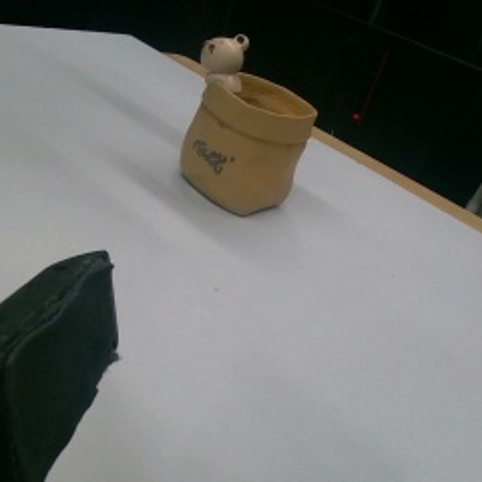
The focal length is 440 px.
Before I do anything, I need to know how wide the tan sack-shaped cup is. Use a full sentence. A gripper closing on the tan sack-shaped cup needs an opening of about 0.076 m.
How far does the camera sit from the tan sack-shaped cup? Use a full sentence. In camera coordinates, the tan sack-shaped cup has a depth of 0.273 m.
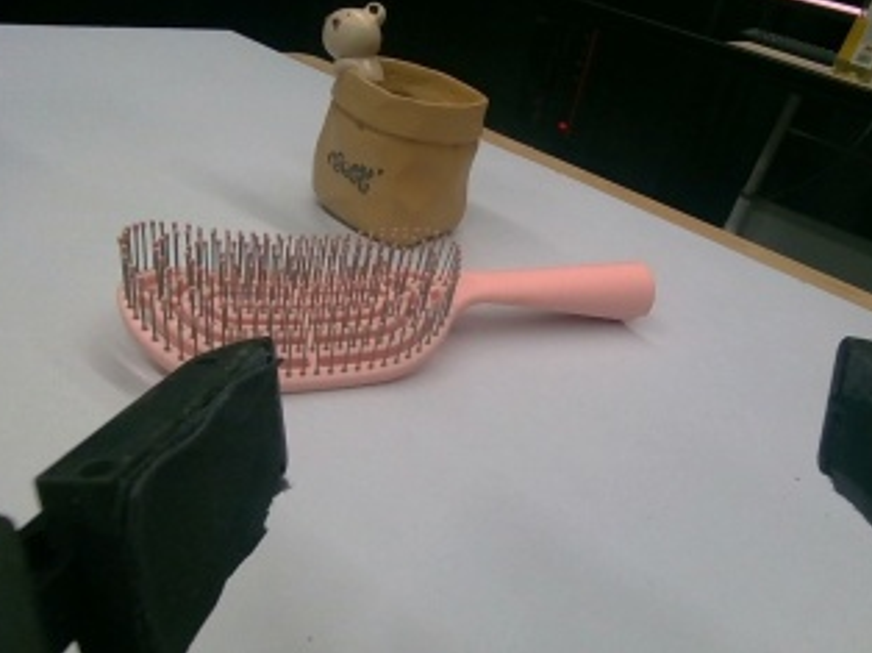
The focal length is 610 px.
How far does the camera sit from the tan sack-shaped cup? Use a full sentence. In camera coordinates, the tan sack-shaped cup has a depth of 0.281 m.
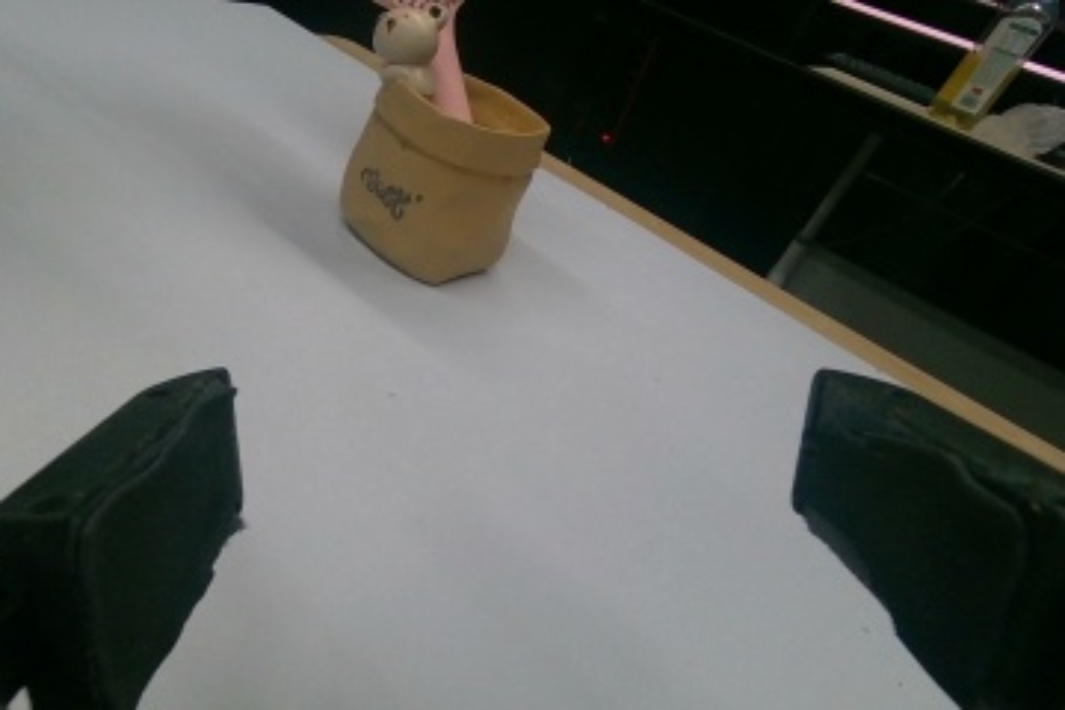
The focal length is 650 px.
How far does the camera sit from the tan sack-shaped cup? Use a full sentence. In camera coordinates, the tan sack-shaped cup has a depth of 0.267 m.
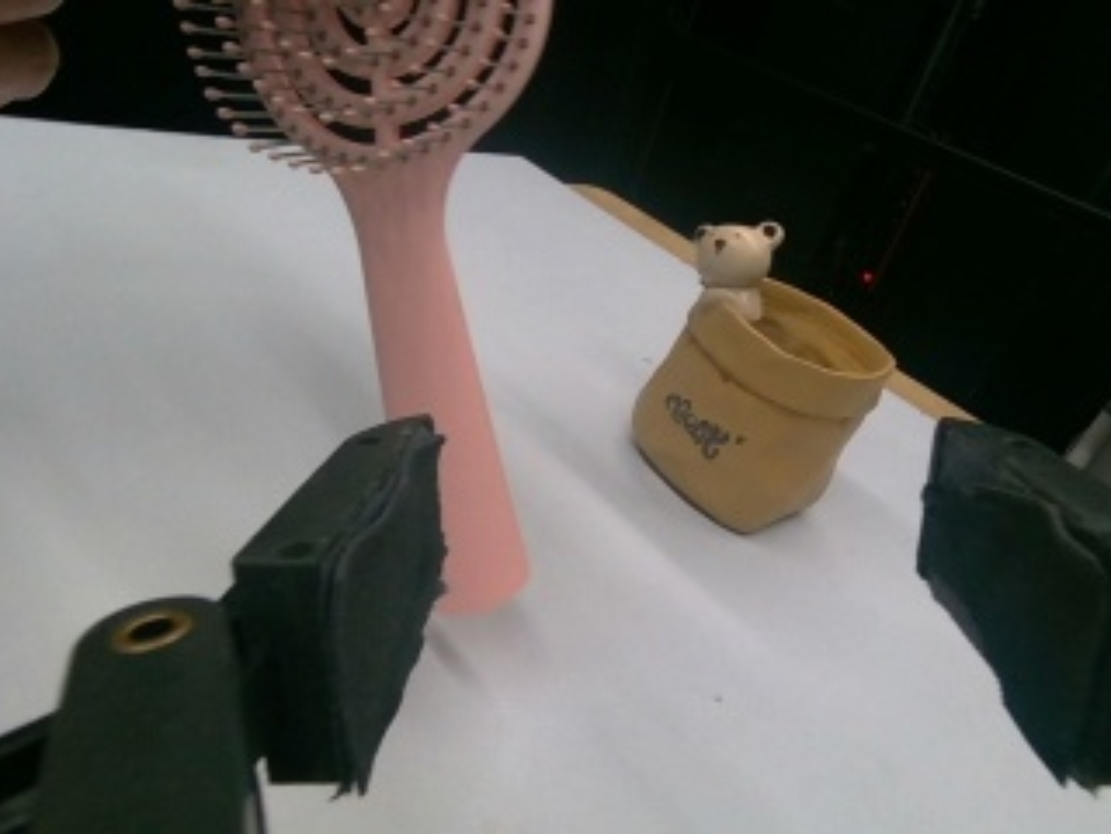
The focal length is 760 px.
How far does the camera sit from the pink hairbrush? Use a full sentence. In camera coordinates, the pink hairbrush has a depth of 0.164 m.
